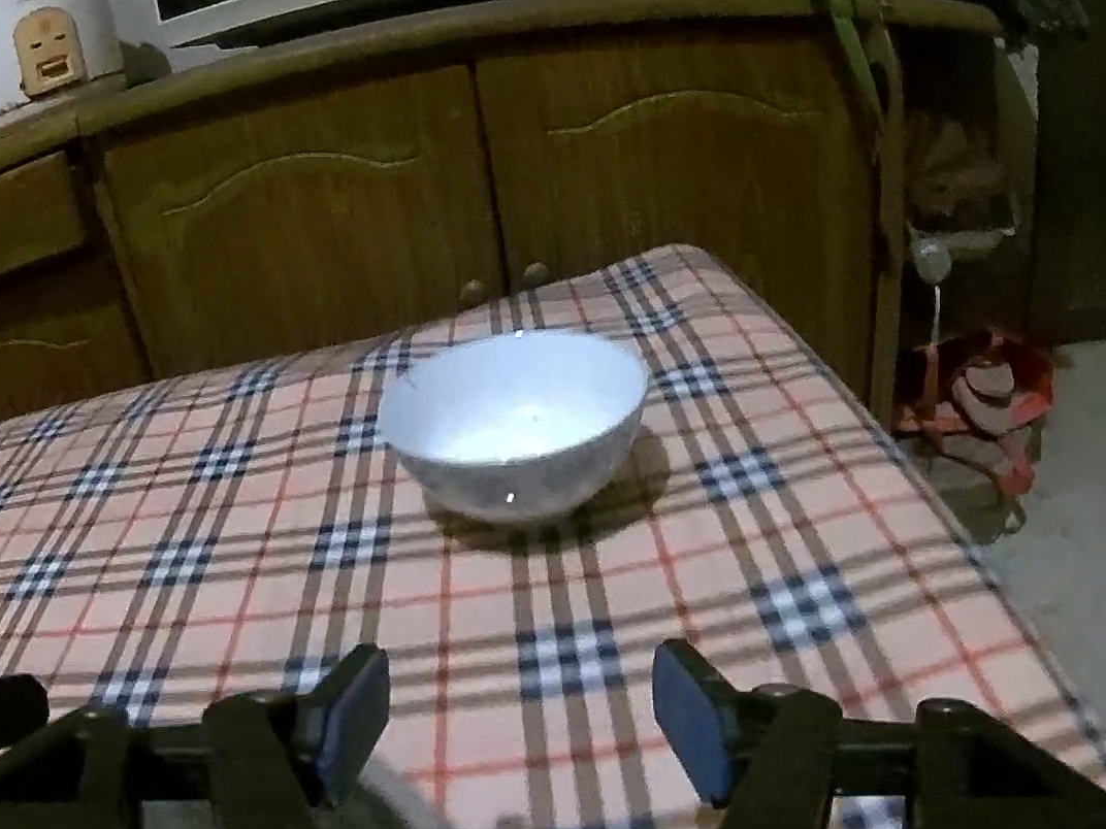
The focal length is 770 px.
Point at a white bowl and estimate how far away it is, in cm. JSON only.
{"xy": [510, 428], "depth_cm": 41.5}
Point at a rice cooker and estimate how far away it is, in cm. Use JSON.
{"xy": [23, 33], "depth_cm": 66.9}
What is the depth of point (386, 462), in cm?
44.1
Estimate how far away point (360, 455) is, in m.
0.452
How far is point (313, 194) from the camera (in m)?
0.656
